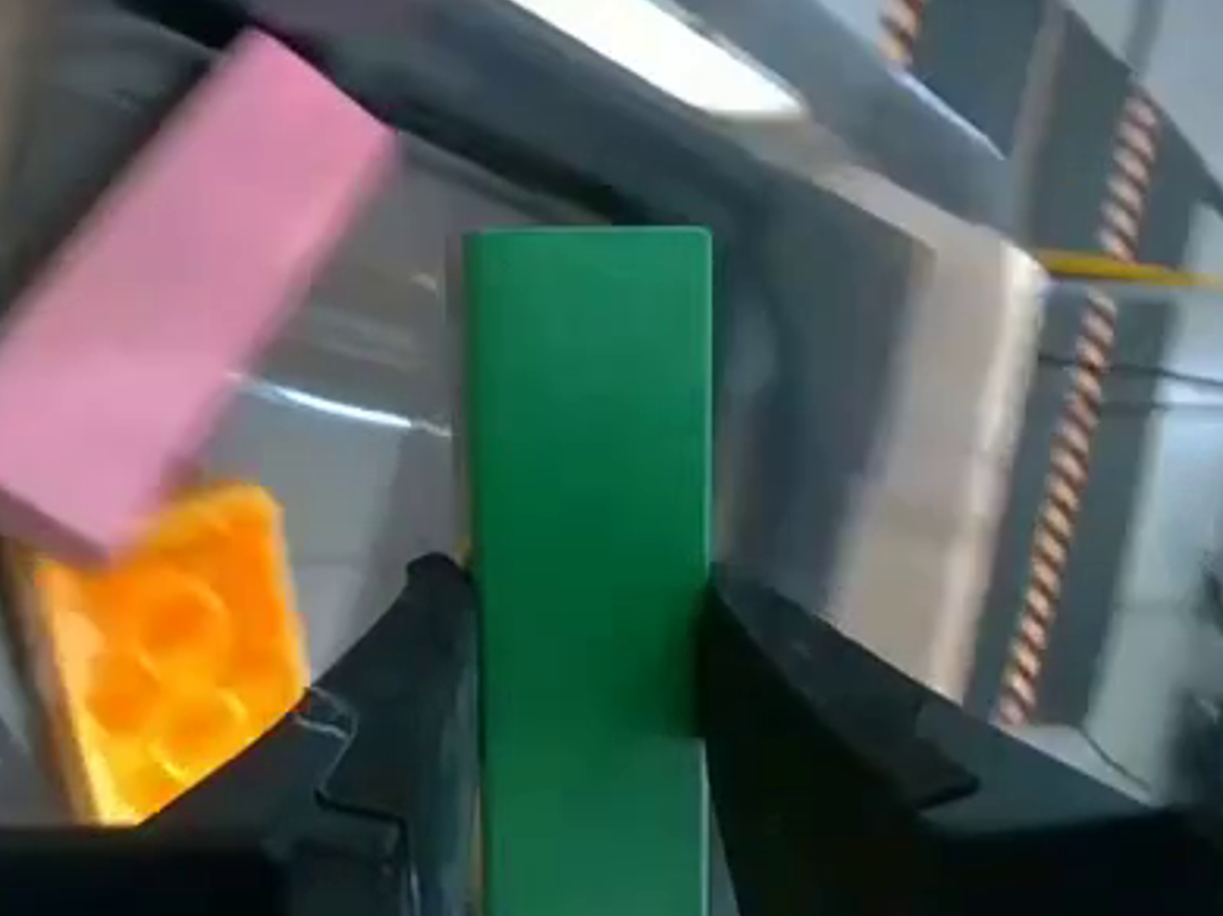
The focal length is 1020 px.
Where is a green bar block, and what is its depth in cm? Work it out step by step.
Position in the image: (591, 296)
Edges: (481, 591), (704, 591)
Size in the image = 704 - 481 = 223 px
Real size ~ 2.1 cm
Distance = focal length * real size / size in the image = 1020 * 2.1 / 223 = 9.6 cm
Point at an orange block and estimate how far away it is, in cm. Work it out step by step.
Position in the image: (174, 625)
Edges: (56, 677), (299, 630)
Size in the image = sqrt((299 - 56)**2 + (677 - 630)**2) = 248 px
Real size ~ 3.3 cm
Distance = focal length * real size / size in the image = 1020 * 3.3 / 248 = 13.6 cm
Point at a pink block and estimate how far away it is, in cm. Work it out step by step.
Position in the image: (105, 381)
Edges: (69, 238), (247, 362)
Size in the image = sqrt((247 - 69)**2 + (362 - 238)**2) = 217 px
Real size ~ 2.6 cm
Distance = focal length * real size / size in the image = 1020 * 2.6 / 217 = 12.2 cm
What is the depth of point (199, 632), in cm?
14.2
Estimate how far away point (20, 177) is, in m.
0.140
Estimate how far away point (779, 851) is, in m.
0.079
